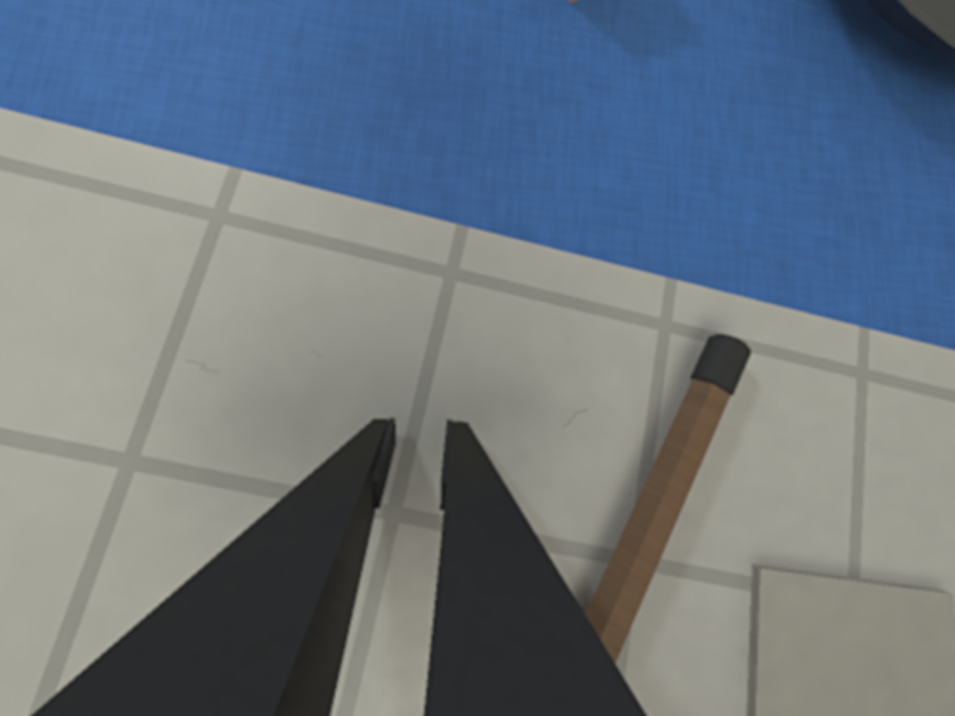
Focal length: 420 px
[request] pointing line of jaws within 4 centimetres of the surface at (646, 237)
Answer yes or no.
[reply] No.
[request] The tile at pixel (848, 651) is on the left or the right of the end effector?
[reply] Right.
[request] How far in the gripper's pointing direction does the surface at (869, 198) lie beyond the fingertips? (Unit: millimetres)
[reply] Approximately 52 millimetres.
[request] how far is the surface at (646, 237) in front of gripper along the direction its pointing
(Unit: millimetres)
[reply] Approximately 36 millimetres.
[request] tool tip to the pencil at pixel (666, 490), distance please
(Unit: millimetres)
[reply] Approximately 56 millimetres.
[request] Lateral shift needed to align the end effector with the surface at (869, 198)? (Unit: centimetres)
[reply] 13.0 centimetres to the right.
